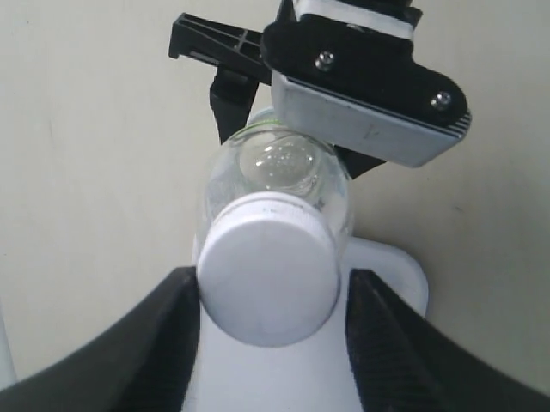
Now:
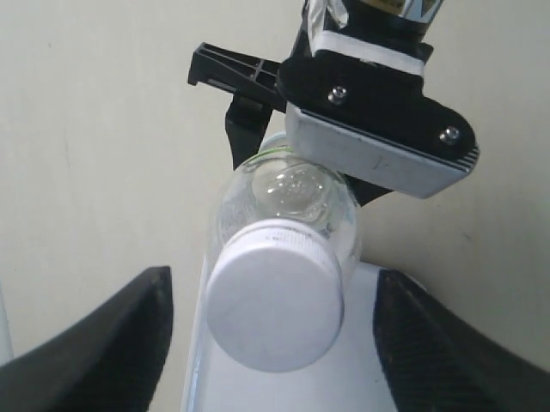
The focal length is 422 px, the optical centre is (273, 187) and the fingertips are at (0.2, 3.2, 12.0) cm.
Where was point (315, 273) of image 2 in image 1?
[311, 245]
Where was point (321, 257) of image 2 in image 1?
[317, 229]
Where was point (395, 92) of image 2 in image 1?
[384, 57]
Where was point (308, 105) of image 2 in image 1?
[294, 72]
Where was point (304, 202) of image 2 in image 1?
[294, 175]
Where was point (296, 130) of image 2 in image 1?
[282, 99]
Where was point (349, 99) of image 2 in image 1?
[336, 65]
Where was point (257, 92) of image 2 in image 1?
[241, 64]
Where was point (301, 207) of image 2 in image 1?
[291, 180]
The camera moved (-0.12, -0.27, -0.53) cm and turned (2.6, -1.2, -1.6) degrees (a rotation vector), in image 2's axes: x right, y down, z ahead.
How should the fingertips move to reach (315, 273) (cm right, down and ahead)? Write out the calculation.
In image 1: (311, 245)
Lens distortion: small
With the camera's turn undone = (311, 245) rotated by (-2.6, 1.2, 1.6) degrees = (318, 266)
Shift in y = 266 − 273 = -7 px, too small to triangulate
Estimated depth ≈ 10.7 cm
Right of the camera = (x − centre x) × depth ÷ focal length = (315 − 273) × 10.7 ÷ 422 = 1.1 cm
Down from the camera = (y − centre y) × depth ÷ focal length = (273 − 187) × 10.7 ÷ 422 = 2.2 cm
From the fingertips = (right, down, depth) − fingertips = (1.1, 2.2, 10.7) − (0.2, 3.2, 12.0) = (0.9, -1.0, -1.3) cm
Would closing now pinch that exact spot? maybe
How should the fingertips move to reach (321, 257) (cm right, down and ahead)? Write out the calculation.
In image 1: (317, 229)
Lens distortion: small
With the camera's turn undone = (317, 229) rotated by (-2.6, 1.2, 1.6) degrees = (325, 250)
Shift in y = 250 − 257 = -7 px, too small to triangulate
Estimated depth ≈ 10.9 cm
Right of the camera = (x − centre x) × depth ÷ focal length = (321 − 273) × 10.9 ÷ 422 = 1.2 cm
Down from the camera = (y − centre y) × depth ÷ focal length = (257 − 187) × 10.9 ÷ 422 = 1.8 cm
From the fingertips = (right, down, depth) − fingertips = (1.2, 1.8, 10.9) − (0.2, 3.2, 12.0) = (1.0, -1.4, -1.1) cm
Would closing now pinch that exact spot? maybe
